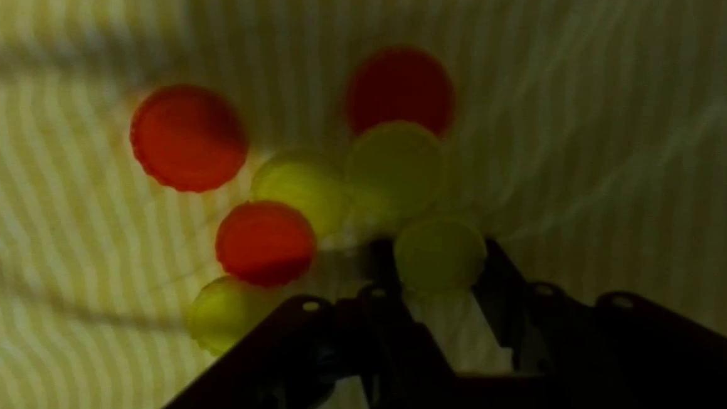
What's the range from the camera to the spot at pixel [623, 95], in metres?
About 0.140 m.
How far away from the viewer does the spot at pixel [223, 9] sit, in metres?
0.123 m from the camera.
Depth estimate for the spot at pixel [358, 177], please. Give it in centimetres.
Looks like 13.6 cm.
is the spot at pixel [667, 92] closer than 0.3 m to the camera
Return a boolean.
true
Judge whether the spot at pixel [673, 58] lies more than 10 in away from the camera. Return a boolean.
false
